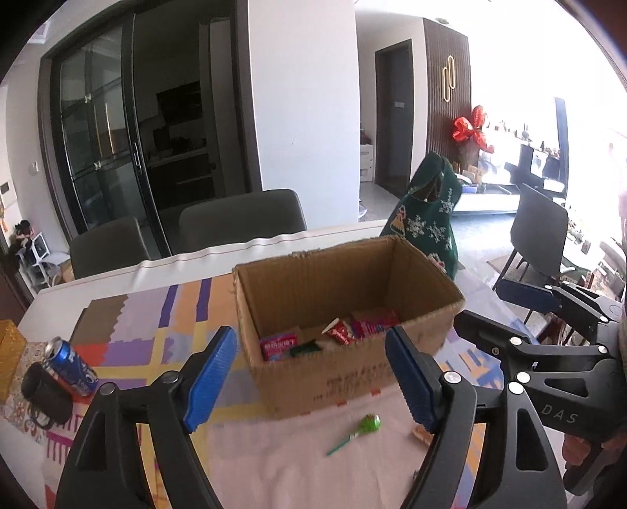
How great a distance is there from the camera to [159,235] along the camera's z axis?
1.377 metres

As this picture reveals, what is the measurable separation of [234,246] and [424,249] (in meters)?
0.469

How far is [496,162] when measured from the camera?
2.386m

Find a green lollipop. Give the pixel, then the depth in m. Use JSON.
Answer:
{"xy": [370, 424], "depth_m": 0.235}

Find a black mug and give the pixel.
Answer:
(47, 396)

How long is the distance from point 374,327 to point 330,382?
0.490 ft

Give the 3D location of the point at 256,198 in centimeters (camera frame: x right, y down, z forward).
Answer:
(-15.5, -19.4, 66.1)

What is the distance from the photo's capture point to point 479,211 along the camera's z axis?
2210mm

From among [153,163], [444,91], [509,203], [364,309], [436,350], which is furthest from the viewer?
[153,163]

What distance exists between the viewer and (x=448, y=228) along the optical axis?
1.245 ft

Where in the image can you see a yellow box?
[8, 360]

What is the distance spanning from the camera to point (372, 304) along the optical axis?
15.62 inches

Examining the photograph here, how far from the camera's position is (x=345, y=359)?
0.199 meters

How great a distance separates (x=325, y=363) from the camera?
194mm

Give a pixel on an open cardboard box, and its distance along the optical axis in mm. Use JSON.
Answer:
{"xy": [341, 282], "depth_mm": 344}

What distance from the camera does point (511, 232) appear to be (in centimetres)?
109.3

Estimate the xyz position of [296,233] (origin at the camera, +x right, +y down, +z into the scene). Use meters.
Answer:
(-0.039, -0.090, 0.669)

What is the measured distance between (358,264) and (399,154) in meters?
3.254

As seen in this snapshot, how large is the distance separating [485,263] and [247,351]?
216.5cm

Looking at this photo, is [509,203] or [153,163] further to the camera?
[153,163]

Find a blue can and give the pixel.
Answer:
[71, 366]

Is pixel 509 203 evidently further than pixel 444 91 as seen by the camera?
Yes
